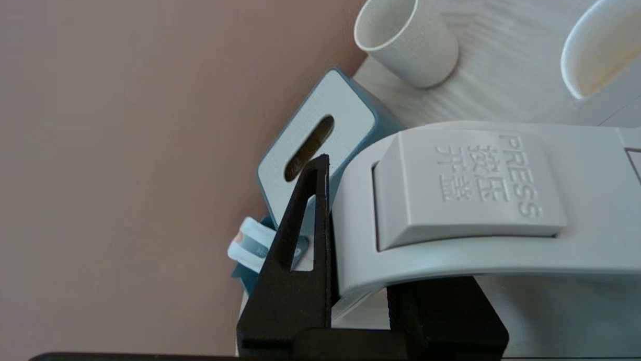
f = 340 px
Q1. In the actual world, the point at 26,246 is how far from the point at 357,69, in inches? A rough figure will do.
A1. 19in

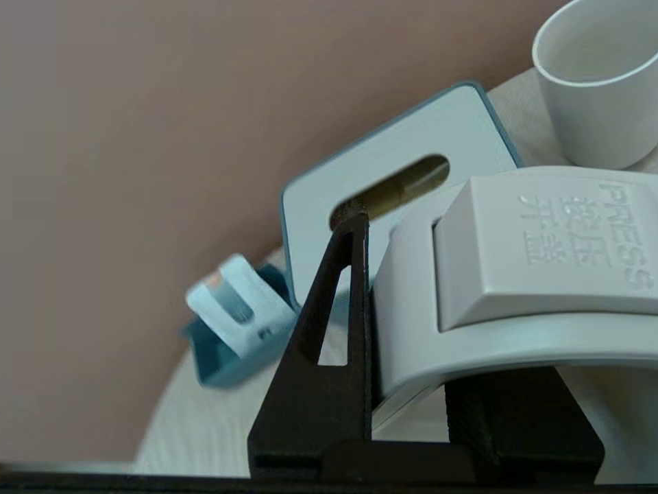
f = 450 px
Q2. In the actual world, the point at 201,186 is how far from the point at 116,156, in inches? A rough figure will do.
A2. 3in

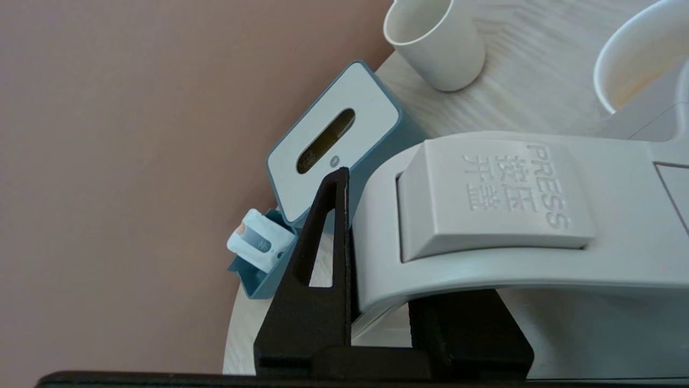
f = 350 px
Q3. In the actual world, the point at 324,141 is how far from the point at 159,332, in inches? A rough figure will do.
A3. 17in

